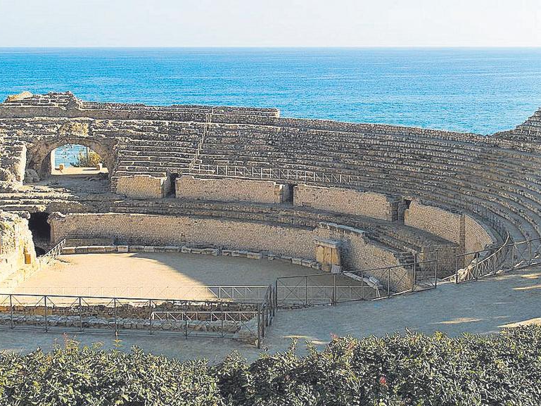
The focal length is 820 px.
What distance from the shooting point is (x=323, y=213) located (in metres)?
29.2

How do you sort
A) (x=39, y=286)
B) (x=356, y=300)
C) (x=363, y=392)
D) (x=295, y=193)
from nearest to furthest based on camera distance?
(x=363, y=392) < (x=356, y=300) < (x=39, y=286) < (x=295, y=193)

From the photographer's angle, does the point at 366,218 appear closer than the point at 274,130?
Yes

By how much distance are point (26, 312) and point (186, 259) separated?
8.27m

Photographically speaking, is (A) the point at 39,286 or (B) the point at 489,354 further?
(A) the point at 39,286

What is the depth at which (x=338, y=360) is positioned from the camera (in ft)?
36.3

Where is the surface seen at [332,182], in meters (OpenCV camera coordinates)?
(2.28, -0.75, 30.17)

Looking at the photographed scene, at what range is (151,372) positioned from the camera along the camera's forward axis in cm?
1080

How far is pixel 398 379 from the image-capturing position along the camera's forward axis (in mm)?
10605

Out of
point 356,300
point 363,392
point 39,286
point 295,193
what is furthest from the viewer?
point 295,193

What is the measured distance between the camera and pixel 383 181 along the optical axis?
29.4 metres

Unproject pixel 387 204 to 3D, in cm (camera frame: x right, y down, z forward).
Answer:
(399, 5, 2799)

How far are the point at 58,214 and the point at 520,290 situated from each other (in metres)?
18.7

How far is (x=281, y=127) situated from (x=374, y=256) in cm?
985

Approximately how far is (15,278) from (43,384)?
15851 millimetres

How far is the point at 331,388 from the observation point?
419 inches

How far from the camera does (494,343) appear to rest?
11491 millimetres

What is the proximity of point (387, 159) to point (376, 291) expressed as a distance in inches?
289

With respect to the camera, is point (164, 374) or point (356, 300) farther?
point (356, 300)

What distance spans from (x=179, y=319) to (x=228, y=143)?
14.0 metres

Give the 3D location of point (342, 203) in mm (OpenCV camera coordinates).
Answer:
(2568, 25, 29354)

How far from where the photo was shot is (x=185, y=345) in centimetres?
1618

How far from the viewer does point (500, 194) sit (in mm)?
26053
